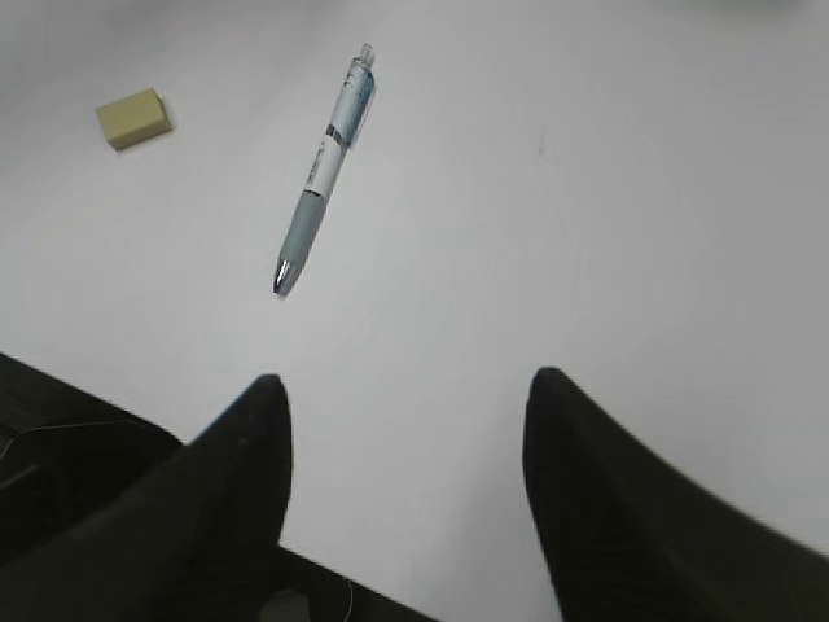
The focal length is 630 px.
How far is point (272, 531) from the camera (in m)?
0.107
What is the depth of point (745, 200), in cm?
32.9
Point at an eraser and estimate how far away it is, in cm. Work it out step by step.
Location: (136, 117)
Opposite edges: (102, 131), (164, 107)
Size in pixels = sqrt((164 - 102)^2 + (131 - 107)^2) = 66 px
True size ≈ 3.3 cm
Distance = focal length * true size / size in pixels = 630 * 3.3 / 66 = 31.5 cm
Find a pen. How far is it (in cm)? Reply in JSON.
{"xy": [358, 87], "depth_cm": 34.0}
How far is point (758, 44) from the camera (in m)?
0.354
